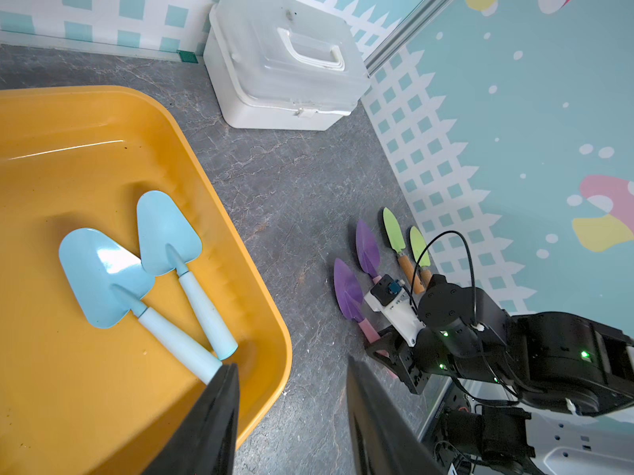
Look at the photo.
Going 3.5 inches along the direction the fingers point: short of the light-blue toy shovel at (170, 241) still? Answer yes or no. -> yes
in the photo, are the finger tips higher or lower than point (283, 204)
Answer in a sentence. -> In the photo, the finger tips appear lower than point (283, 204).
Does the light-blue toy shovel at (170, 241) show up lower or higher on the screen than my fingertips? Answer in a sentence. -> In the image, the light-blue toy shovel at (170, 241) appears higher than the fingertips.
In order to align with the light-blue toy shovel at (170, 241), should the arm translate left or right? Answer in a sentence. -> Horizontally, the light-blue toy shovel at (170, 241) is offset from the gripper to the left.
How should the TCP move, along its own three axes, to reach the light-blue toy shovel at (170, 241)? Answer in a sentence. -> Move the gripper 5.7 inches to the left, 2.8 inches down and 8.8 inches forward.
